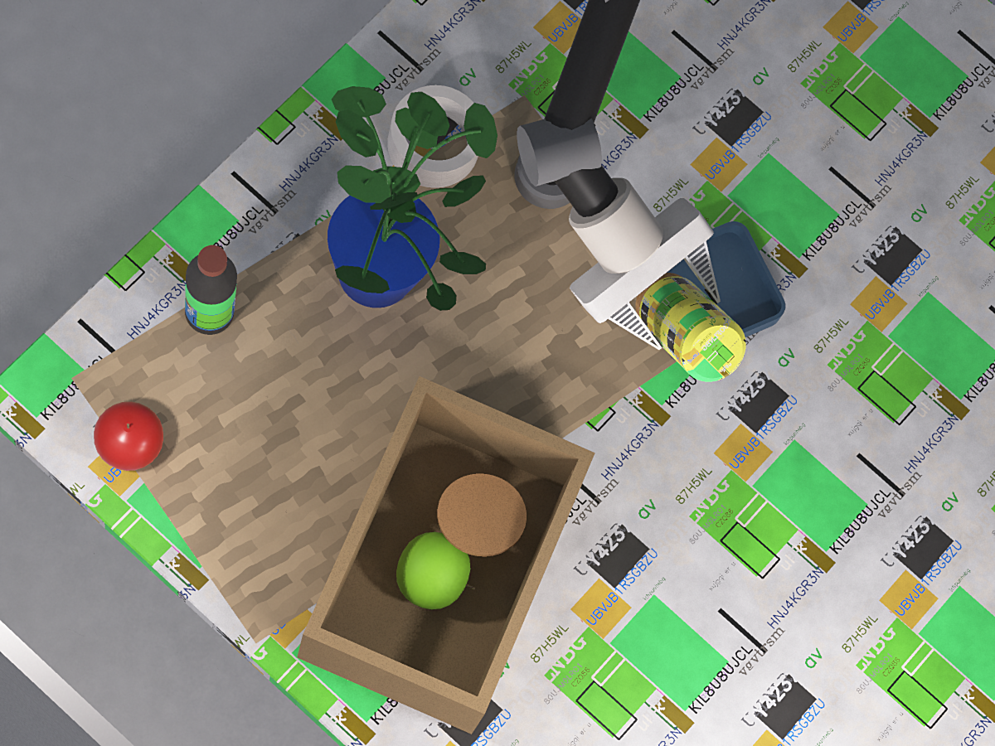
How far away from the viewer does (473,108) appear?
2.602 metres

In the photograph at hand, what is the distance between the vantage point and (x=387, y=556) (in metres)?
2.869

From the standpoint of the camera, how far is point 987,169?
3.092m

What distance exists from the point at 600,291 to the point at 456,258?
15.5 centimetres

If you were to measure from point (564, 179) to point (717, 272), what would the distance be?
1.688 feet

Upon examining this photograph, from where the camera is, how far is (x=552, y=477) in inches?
113.96

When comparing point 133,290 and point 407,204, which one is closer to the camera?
point 407,204

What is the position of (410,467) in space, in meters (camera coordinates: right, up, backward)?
(-0.094, -0.101, -2.901)

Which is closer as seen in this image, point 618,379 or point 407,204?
point 407,204

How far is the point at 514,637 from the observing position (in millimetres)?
2739

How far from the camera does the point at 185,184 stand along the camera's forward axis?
12.553 feet

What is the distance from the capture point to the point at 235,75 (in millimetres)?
3885

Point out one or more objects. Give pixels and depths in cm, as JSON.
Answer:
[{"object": "bottle", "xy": [211, 291], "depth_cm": 279.8}, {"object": "jar", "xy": [691, 327], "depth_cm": 258.6}]

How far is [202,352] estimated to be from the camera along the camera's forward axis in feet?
9.562

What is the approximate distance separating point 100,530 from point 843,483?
1163 millimetres

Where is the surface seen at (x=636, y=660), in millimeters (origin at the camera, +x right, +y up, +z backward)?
(148, -306, -2871)

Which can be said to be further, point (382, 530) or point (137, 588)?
point (137, 588)

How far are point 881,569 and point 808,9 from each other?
667 mm
